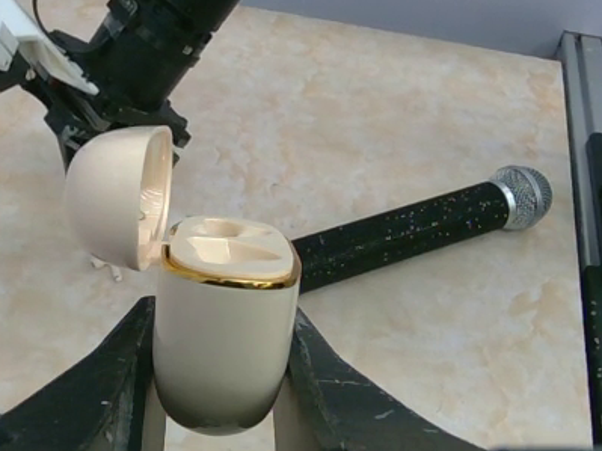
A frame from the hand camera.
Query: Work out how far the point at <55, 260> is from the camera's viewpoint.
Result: 0.474 m
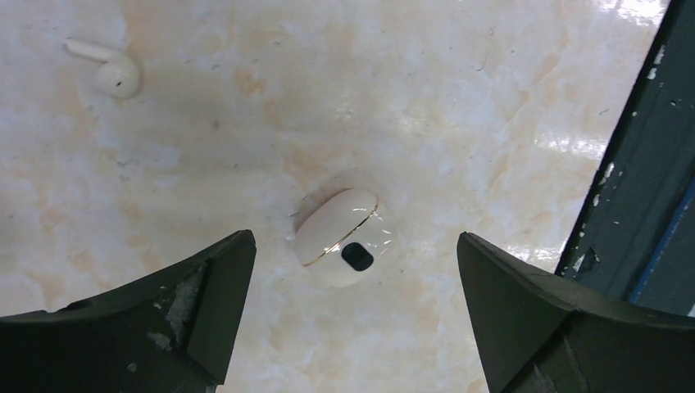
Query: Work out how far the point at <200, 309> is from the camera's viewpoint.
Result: 0.100 m
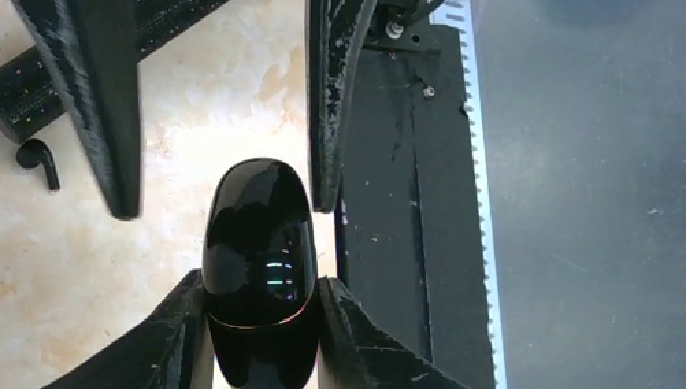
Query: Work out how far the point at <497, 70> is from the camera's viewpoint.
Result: 0.506 m
